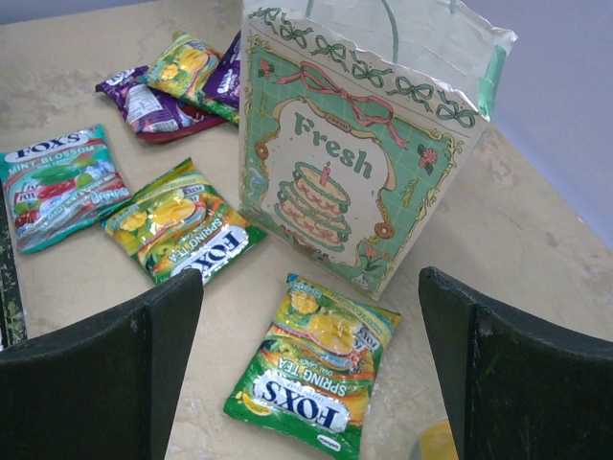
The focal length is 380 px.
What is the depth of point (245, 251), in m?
0.441
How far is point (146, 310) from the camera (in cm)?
10.1
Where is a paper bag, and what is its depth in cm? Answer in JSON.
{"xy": [356, 139], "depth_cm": 31.0}
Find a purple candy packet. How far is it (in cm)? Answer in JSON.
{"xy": [158, 117], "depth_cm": 51.1}
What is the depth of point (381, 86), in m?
0.263
